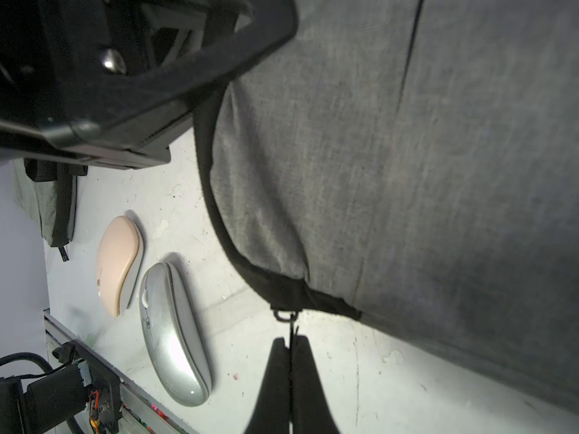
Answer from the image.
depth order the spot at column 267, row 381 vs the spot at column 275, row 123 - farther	the spot at column 275, row 123
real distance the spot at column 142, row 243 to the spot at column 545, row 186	29 cm
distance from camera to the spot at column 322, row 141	9 cm
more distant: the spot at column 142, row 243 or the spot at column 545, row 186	the spot at column 142, row 243
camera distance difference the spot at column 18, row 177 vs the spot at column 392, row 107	37 cm
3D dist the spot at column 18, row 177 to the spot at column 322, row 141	63 cm
